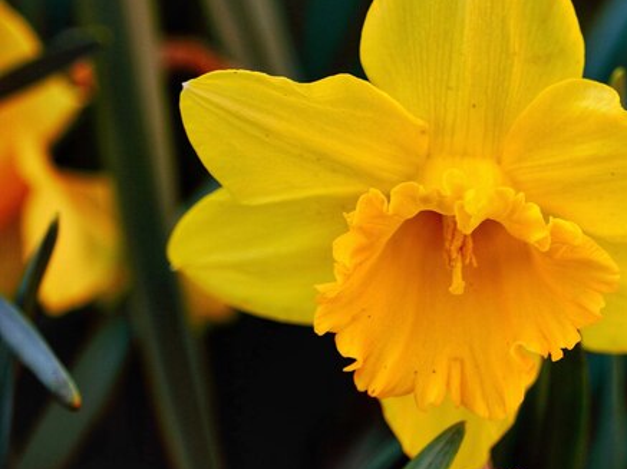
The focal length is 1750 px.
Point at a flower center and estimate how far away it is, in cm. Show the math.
Pixel: (458, 294)
Opposite edges: (320, 303), (616, 283)
Span in the image = sqrt((616 - 320)**2 + (303 - 283)**2) = 297 px
True span ~ 4.2 cm
Depth = focal length * true span / span in the image = 1750 * 4.2 / 297 = 24.7 cm
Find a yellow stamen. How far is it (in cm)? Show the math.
Pixel: (456, 254)
Opposite edges: (452, 217), (461, 293)
Span in the image = sqrt((461 - 452)**2 + (293 - 217)**2) = 77 px
True span ~ 1.1 cm
Depth = focal length * true span / span in the image = 1750 * 1.1 / 77 = 25.0 cm
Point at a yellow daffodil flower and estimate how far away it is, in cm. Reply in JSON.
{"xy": [462, 182], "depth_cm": 25.1}
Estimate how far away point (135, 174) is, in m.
0.304
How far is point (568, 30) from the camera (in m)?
0.244
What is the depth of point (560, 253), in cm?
24.5
